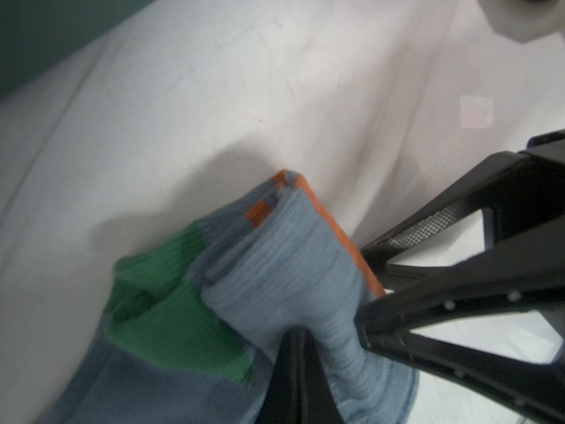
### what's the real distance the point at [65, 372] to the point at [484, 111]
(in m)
I'd say 0.231 meters.

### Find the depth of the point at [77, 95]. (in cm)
I'd say 7.8 centimeters.

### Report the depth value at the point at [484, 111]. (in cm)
I'd estimate 13.8 centimeters.

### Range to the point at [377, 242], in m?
I'd estimate 0.108 meters.

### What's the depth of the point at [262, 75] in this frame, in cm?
9.3 centimeters from the camera.

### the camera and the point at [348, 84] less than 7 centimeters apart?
no

